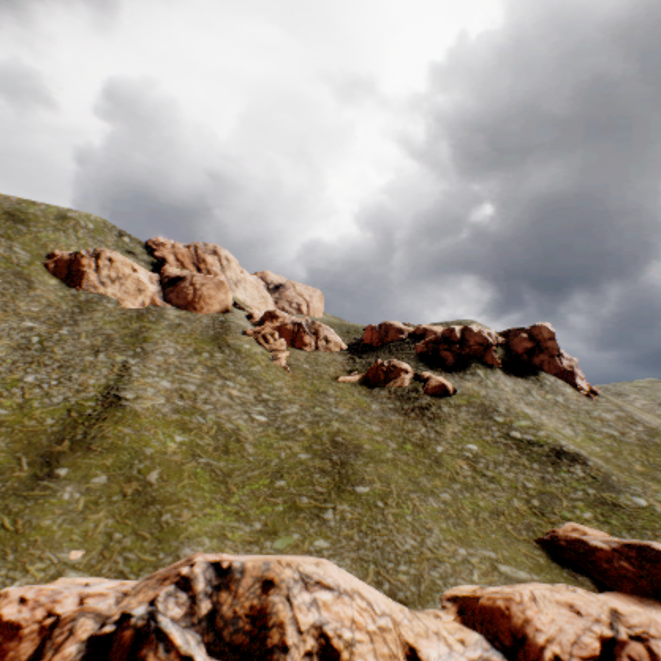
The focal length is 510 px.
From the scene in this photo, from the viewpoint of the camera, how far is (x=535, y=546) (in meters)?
34.5

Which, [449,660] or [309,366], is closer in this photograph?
[449,660]

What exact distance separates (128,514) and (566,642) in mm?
25882

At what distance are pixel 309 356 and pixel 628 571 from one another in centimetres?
4569

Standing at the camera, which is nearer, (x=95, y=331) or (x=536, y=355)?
(x=95, y=331)

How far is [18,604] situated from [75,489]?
48.0 feet

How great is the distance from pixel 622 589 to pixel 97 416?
40373 millimetres

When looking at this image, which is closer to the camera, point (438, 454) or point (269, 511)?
point (269, 511)

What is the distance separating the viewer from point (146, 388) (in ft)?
160

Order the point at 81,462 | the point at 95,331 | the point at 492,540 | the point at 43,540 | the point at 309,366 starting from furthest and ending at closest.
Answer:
the point at 309,366 > the point at 95,331 > the point at 81,462 > the point at 492,540 > the point at 43,540

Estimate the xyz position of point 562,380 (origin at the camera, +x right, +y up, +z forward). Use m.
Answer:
(32.34, -7.07, 67.68)

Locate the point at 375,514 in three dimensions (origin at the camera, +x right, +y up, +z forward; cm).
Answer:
(329, -1300, 3521)

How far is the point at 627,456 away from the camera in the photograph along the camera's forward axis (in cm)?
4848

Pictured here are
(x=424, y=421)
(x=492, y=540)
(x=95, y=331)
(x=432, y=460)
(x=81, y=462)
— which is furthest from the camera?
(x=95, y=331)

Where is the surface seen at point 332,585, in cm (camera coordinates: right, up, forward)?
(19, -1078, 2122)

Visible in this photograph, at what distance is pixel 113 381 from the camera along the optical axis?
4916cm

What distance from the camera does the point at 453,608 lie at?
2669 centimetres

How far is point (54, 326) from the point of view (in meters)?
58.6

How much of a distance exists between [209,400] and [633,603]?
37.8 metres

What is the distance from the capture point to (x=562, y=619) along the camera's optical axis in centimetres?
2394

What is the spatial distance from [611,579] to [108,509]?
106ft

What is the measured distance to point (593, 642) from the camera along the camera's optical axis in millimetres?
23126

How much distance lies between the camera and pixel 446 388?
186 feet
